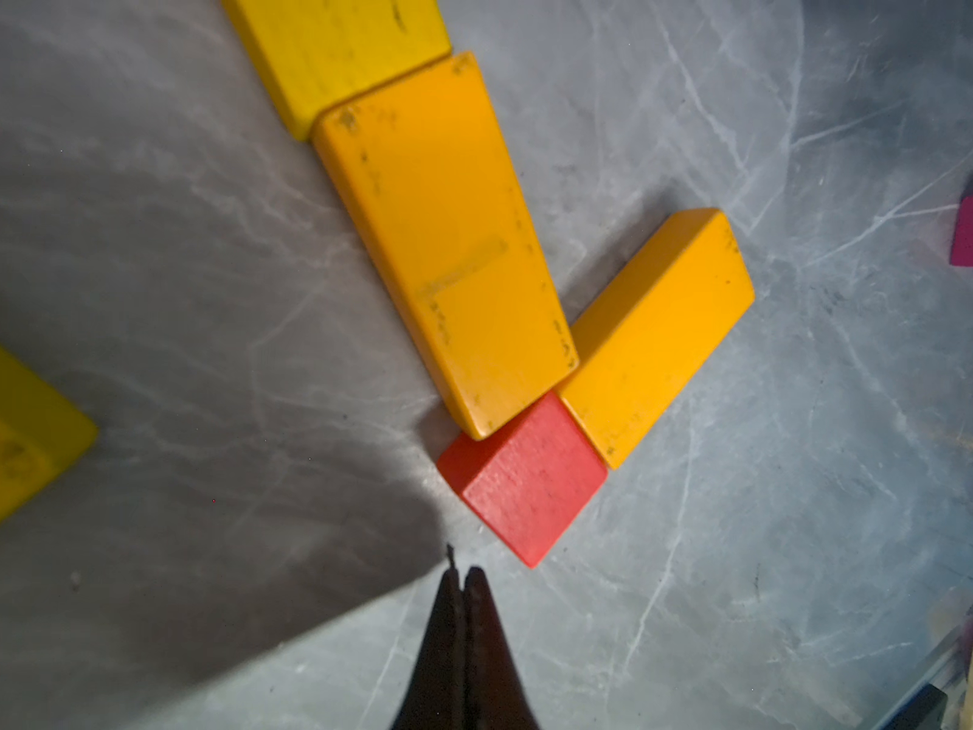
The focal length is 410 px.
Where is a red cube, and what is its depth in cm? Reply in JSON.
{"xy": [526, 479], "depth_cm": 9.4}
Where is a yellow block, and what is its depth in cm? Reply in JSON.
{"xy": [339, 50], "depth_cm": 6.3}
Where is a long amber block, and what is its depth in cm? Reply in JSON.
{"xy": [446, 240], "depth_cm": 7.5}
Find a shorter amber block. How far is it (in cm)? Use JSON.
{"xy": [661, 328], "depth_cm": 10.2}
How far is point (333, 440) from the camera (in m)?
0.088
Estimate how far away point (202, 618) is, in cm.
8.4
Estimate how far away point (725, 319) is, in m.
0.111
